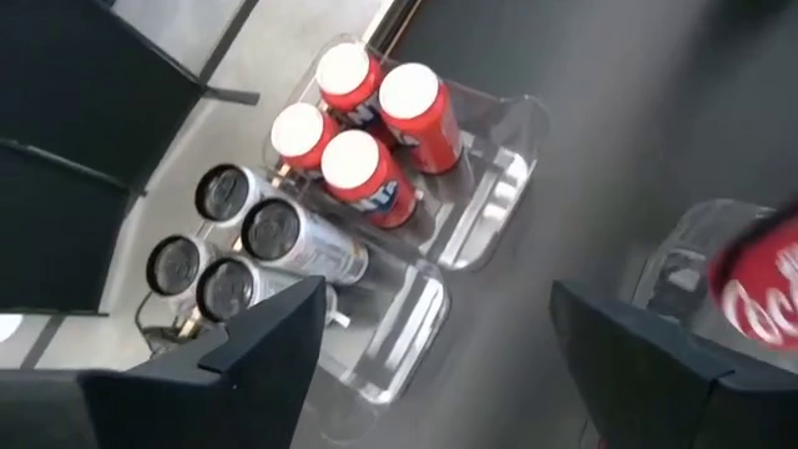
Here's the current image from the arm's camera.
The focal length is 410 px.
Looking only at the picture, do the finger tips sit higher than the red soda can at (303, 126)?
No.

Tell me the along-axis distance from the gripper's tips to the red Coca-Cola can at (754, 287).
10.4cm.

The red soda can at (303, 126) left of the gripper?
Yes.

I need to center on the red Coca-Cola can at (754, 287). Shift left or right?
Right.

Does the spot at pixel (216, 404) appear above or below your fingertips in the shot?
Below.

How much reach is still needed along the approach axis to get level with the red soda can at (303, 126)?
29.2cm.

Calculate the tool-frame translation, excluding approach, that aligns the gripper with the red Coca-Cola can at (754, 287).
Right by 18.7cm, down by 5.2cm.

